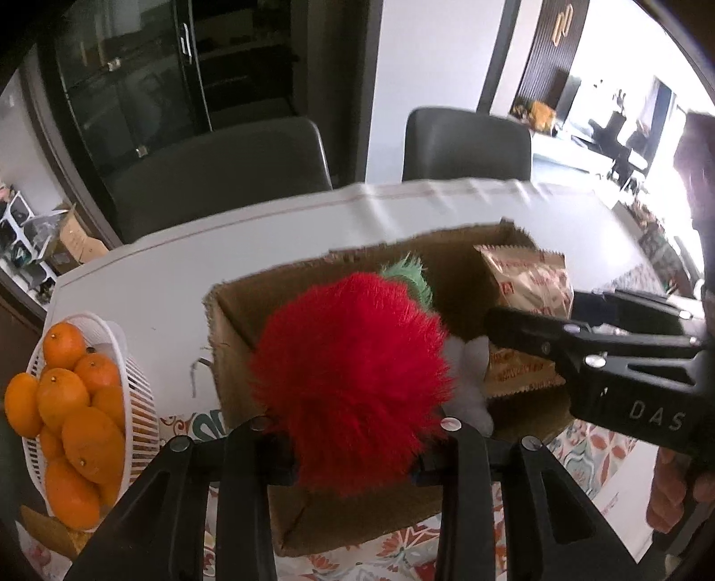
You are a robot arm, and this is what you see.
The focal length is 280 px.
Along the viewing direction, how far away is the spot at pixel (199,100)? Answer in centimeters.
I'd estimate 78.2 centimeters.
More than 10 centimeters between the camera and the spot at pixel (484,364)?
yes
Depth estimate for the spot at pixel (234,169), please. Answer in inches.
Depth: 13.9 inches.
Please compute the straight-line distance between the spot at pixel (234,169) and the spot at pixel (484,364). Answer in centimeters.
About 41.0 centimeters.
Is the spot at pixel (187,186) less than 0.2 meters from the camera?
no
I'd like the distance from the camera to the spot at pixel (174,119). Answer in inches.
The spot at pixel (174,119) sits about 31.8 inches away.
